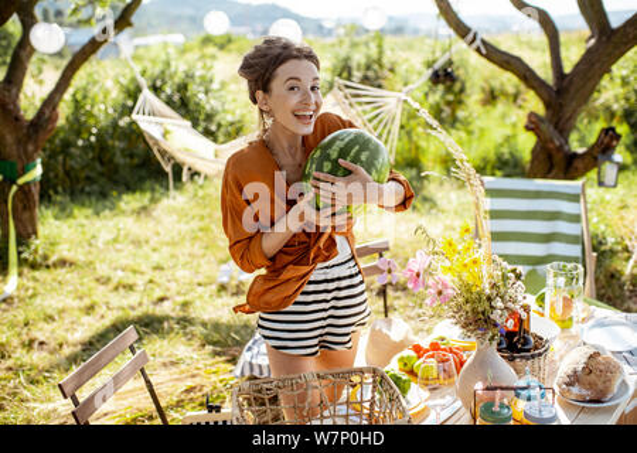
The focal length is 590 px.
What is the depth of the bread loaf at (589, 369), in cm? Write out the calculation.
Edge pixels: (556, 375), (624, 375)
Physical size ≈ 18.4 cm
Size in pixels = 624 − 556 = 68 px
Depth = focal length × physical size ÷ size in pixels = 590 × 18.4 ÷ 68 = 159.6 cm
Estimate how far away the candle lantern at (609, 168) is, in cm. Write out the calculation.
Edge pixels: (609, 153), (609, 188)
Physical size ≈ 20.0 cm
Size in pixels = 188 − 153 = 35 px
Depth = focal length × physical size ÷ size in pixels = 590 × 20.0 ÷ 35 = 337.1 cm
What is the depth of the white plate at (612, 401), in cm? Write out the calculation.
Edge pixels: (567, 402), (632, 384)
Physical size ≈ 18.2 cm
Size in pixels = √((632 − 567)² + (402 − 384)²) = 67 px
Depth = focal length × physical size ÷ size in pixels = 590 × 18.2 ÷ 67 = 160.3 cm
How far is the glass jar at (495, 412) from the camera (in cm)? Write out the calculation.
Edge pixels: (477, 413), (512, 412)
Physical size ≈ 8.6 cm
Size in pixels = √((512 − 477)² + (413 − 412)²) = 35 px
Depth = focal length × physical size ÷ size in pixels = 590 × 8.6 ÷ 35 = 145.0 cm
